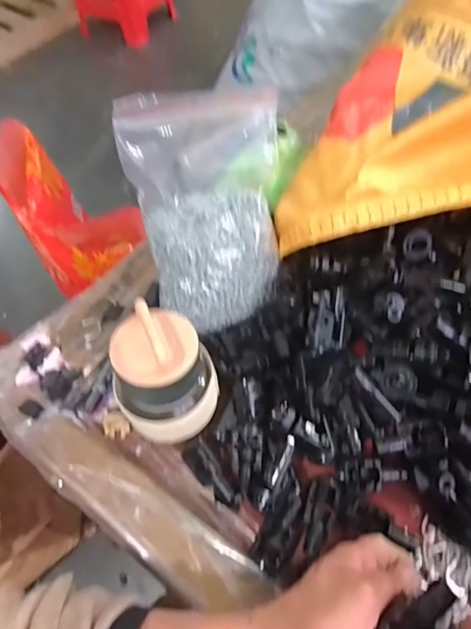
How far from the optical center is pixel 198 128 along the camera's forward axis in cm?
35.6

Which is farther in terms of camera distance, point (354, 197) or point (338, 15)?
point (338, 15)

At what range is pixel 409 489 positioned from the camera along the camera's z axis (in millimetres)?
339

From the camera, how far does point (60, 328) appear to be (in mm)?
399

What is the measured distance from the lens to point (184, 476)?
0.346m

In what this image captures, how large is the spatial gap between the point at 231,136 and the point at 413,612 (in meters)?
0.368

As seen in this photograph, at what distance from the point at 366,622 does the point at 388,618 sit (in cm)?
1.4

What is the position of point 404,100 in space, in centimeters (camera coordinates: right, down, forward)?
(19.3, -24.5, 47.9)

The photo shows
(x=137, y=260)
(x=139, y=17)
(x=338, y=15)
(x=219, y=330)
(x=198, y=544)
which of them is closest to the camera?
(x=198, y=544)

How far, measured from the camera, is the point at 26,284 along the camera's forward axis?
1589mm

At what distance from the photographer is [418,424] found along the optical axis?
0.331 metres

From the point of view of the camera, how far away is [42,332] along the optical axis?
1.315 feet

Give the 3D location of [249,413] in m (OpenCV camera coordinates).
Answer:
(0.012, 0.083, 0.351)

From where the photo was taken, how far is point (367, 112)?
1.505 ft

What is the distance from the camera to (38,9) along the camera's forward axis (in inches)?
87.09

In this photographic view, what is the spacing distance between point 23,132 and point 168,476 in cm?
57.7

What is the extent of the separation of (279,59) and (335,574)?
95.6 cm

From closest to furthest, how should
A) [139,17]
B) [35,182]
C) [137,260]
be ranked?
[137,260] → [35,182] → [139,17]

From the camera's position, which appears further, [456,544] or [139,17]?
[139,17]

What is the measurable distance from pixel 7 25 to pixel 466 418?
109.92 inches

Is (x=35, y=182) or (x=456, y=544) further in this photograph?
(x=35, y=182)

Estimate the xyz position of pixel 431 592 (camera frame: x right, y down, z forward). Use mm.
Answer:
(104, 148, 222)

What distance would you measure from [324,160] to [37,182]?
44.4 cm
